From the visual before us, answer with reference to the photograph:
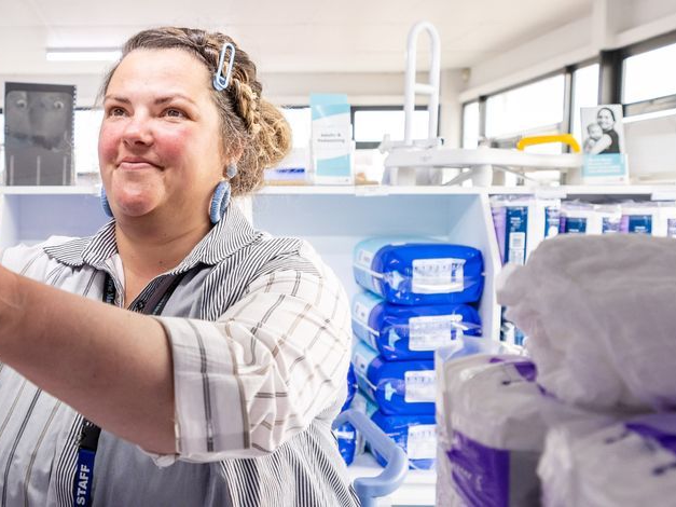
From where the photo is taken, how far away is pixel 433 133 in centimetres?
297

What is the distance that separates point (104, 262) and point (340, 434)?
51.8 inches

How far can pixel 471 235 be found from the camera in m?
2.70

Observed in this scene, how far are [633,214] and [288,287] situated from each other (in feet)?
5.50

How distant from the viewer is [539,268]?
0.50 m

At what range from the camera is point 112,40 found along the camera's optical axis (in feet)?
22.9

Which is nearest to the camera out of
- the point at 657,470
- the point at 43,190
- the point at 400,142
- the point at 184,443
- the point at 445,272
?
the point at 657,470

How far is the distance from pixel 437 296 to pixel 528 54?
6.19 m

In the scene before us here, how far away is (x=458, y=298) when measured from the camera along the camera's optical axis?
2.62m

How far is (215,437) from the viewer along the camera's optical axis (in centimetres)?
91

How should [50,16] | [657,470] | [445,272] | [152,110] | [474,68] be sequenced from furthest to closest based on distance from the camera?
1. [474,68]
2. [50,16]
3. [445,272]
4. [152,110]
5. [657,470]

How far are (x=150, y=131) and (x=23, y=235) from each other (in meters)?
1.24

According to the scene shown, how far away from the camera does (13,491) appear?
124 centimetres

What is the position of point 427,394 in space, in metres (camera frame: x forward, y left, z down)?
(2.69, -0.25, 0.43)

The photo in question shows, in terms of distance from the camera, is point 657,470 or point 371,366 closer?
point 657,470

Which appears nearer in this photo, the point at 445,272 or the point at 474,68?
the point at 445,272

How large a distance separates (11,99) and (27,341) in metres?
1.79

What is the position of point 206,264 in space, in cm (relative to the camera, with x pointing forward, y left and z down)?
(138, 23, 2)

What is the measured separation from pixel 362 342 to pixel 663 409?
2499mm

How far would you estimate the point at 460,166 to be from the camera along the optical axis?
8.91ft

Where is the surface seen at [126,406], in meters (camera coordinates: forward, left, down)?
(0.83, 0.22, 0.16)

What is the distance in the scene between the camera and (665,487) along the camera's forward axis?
37 cm

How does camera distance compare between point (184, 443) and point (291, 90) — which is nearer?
point (184, 443)
